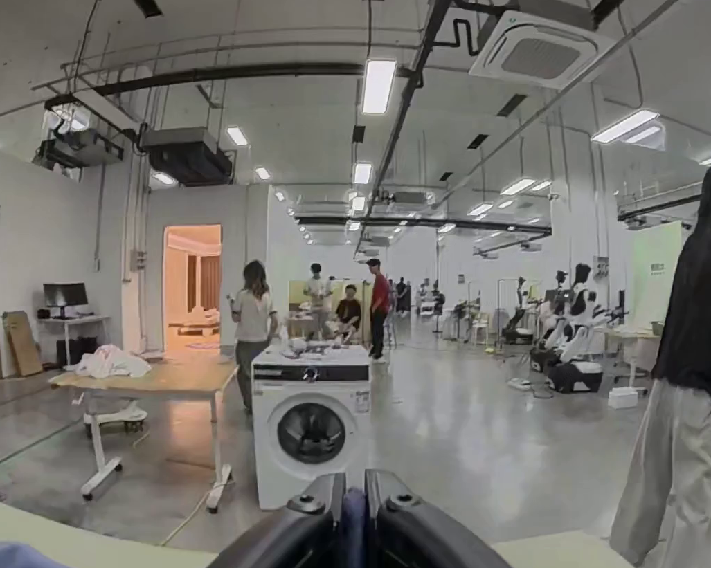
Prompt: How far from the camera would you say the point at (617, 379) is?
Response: 4.57 m

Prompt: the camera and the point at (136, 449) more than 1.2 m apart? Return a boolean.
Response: true

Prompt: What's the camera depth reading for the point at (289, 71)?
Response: 4.09 m

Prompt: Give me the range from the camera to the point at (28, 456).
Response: 2.01 m

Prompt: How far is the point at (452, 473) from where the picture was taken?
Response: 2.40 m

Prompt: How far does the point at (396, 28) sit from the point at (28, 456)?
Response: 6.84 m

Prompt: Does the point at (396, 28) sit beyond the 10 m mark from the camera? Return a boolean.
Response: false

